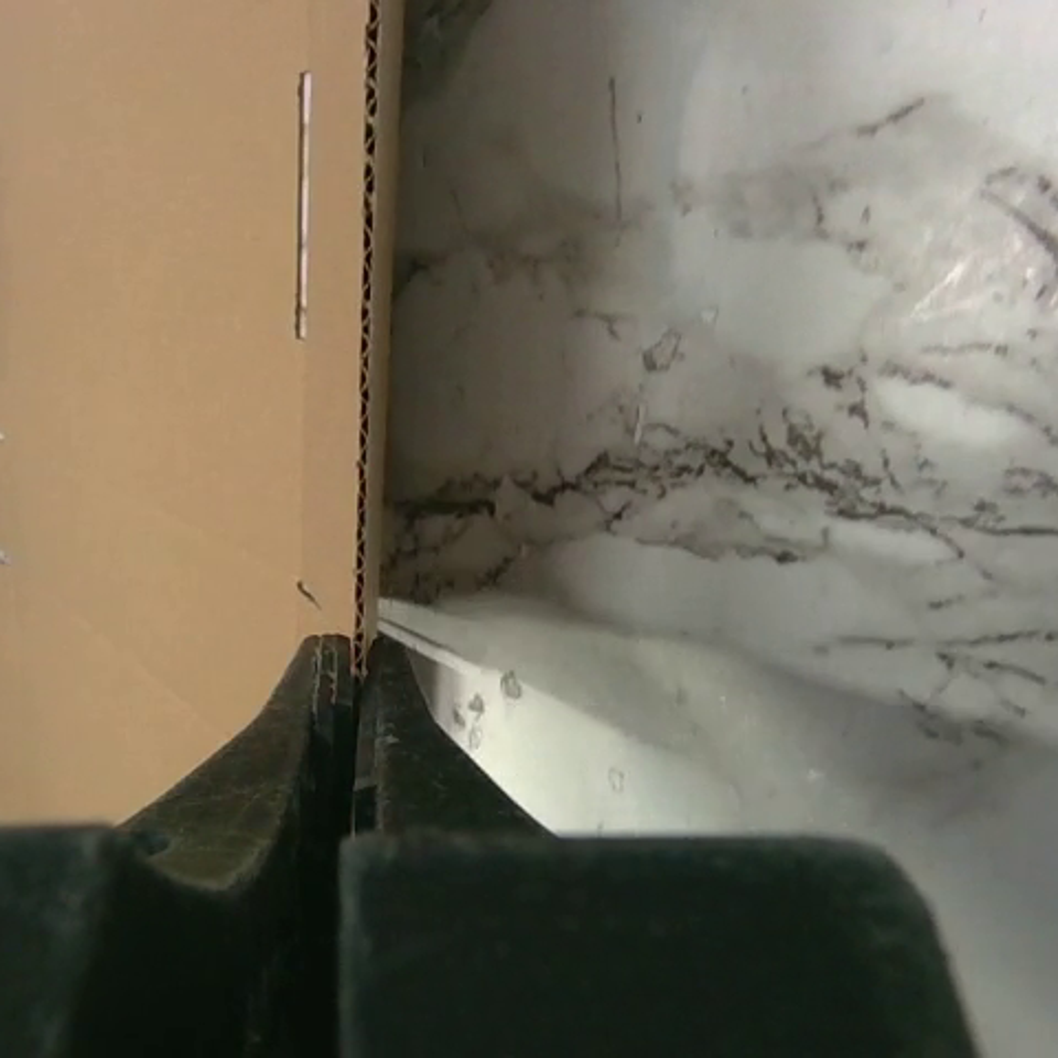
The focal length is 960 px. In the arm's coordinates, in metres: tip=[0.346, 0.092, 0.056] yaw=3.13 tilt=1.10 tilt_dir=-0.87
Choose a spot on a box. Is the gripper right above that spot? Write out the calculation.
Box: at (135, 148)
Where the gripper would land: (561, 616)
Offset right in the picture ≈ -0.174 m
Offset up in the picture ≈ 0.119 m
Picture right, in the arm's axes = (cos(yaw), sin(yaw)) = (cos(3.13), sin(3.13)) = (-1.000, 0.012)
Picture up, in the arm's axes = (-sin(yaw), cos(yaw)) = (-0.012, -1.000)
Move = offset right × picture right + offset up × picture up = -0.174 × (-1.000, 0.012) + 0.119 × (-0.012, -1.000) = (0.173, -0.121) m
New position = tip + move = (0.346, 0.092) + (0.173, -0.121) = (0.519, -0.029) m
Length of the move = √(0.173² + (-0.121)²) = 0.211 m
Lined up (within 0.02 m)? 0.211 ≥ 0.02, so no
